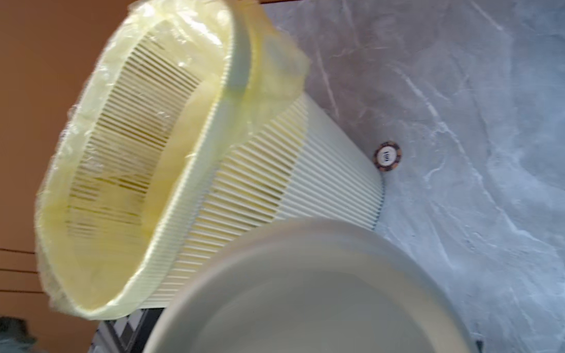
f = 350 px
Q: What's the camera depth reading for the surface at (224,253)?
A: The surface at (224,253) sits about 8.0 centimetres away.
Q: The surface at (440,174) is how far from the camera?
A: I'd say 41.8 centimetres.
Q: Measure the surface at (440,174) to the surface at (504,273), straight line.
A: The distance is about 12.7 centimetres.
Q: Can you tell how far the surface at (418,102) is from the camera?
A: 46.6 centimetres from the camera.
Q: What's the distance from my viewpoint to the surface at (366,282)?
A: Roughly 7.4 centimetres.
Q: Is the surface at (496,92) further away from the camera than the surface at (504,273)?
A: yes
